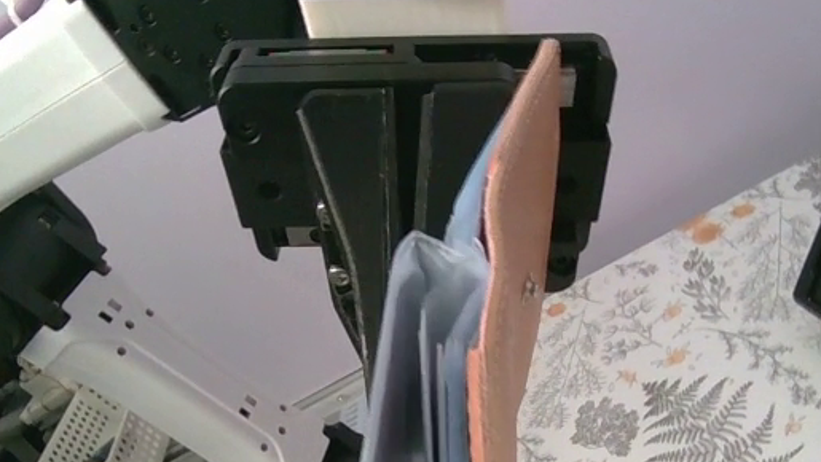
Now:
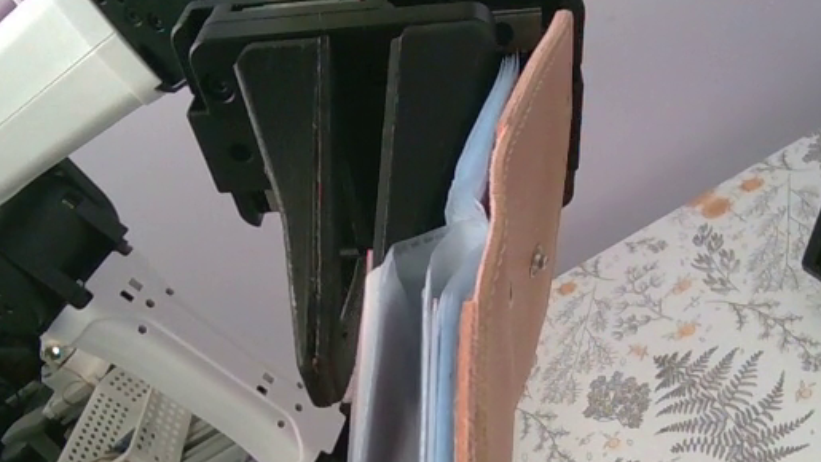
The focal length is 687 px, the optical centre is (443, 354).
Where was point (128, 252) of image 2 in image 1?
[106, 272]
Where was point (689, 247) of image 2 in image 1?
[680, 272]
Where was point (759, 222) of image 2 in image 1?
[750, 249]
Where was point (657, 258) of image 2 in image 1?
[647, 283]
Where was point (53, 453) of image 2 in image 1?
[30, 459]
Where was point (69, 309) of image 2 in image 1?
[45, 331]
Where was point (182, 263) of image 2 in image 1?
[166, 275]
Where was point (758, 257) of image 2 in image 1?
[748, 285]
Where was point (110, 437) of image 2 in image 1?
[89, 446]
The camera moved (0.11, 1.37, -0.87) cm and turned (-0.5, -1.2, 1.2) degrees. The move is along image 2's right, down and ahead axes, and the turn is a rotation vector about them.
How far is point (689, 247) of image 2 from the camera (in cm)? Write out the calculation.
Same point in image 1: (680, 272)
Lens distortion: small
With the camera's turn undone = (680, 272) rotated by (0.5, 1.2, -1.2) degrees = (695, 260)
Disparity in y = 260 − 247 = 13 px
Pixels from centre = 260 − 354 = -94 px
Depth = (focal length × move down − pixels from centre × move ahead) ÷ disparity = (687 × 1.37 − (-94) × (-0.87)) ÷ 13 = (941.19 − 81.78) ÷ 13 = 859.41 ÷ 13 = 66.1 cm
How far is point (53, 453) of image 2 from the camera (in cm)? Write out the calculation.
Same point in image 1: (30, 459)
Lens distortion: small
With the camera's turn undone = (30, 459) rotated by (0.5, 1.2, -1.2) degrees = (52, 460)
Disparity in y = 460 − 453 = 7 px, too small to triangulate
Depth by eye ≈ 208.3 cm
